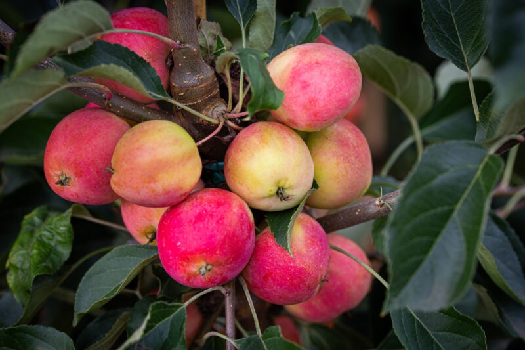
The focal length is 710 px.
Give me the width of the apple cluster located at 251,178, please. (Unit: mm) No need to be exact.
214 mm
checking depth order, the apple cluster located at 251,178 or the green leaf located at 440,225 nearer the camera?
the green leaf
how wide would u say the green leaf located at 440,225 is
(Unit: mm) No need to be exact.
49 mm
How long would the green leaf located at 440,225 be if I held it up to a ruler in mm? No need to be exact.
93 mm
